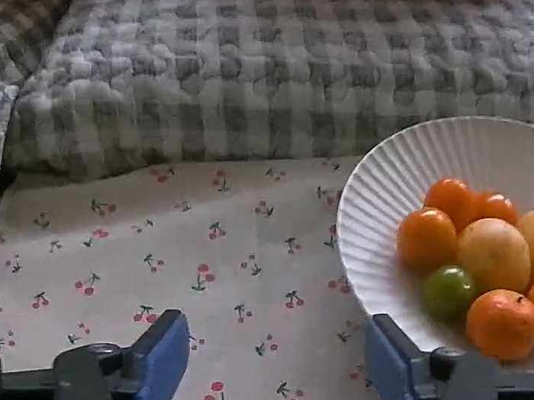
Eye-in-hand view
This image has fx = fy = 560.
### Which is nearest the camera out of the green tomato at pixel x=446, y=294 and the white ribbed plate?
The green tomato.

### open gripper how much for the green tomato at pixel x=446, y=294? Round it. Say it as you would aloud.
One inch.

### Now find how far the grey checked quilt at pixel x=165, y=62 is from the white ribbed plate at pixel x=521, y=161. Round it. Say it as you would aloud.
Ten inches.

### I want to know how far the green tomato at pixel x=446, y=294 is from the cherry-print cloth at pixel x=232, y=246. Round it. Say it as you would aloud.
Five inches.

